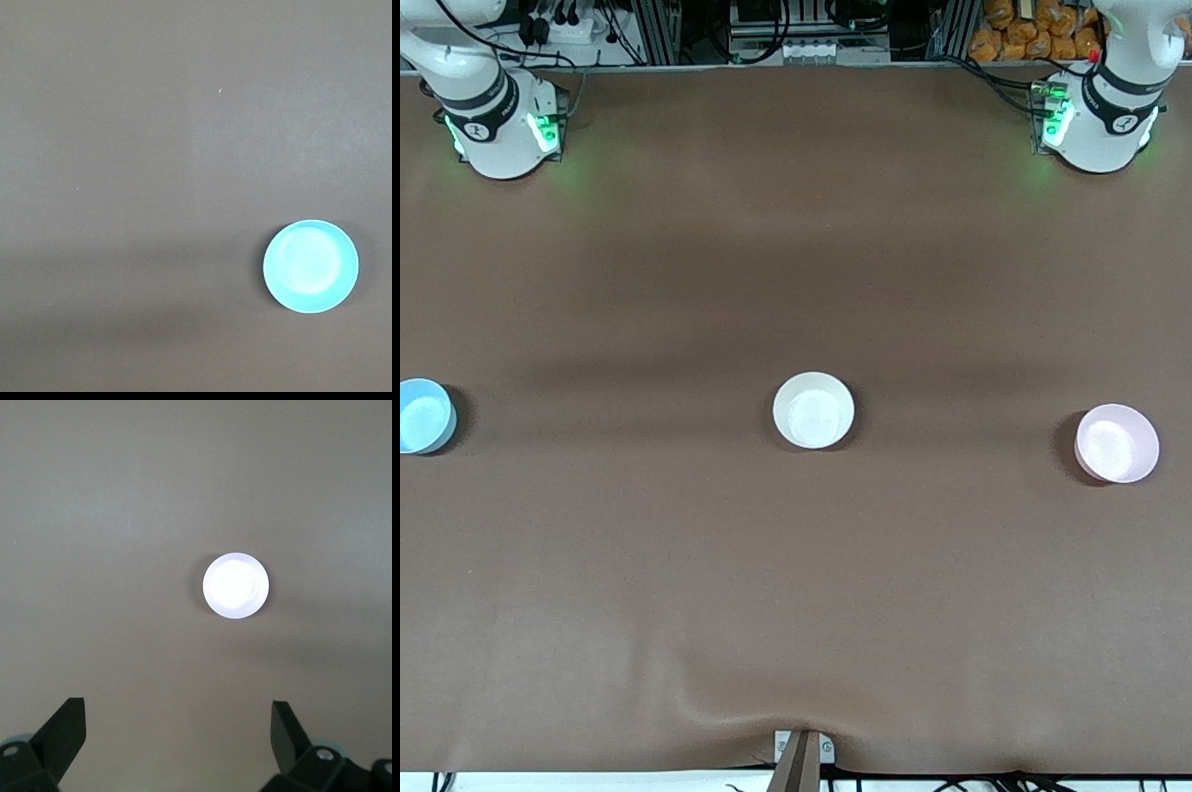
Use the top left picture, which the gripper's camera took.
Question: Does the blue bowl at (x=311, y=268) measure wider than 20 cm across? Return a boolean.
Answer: false

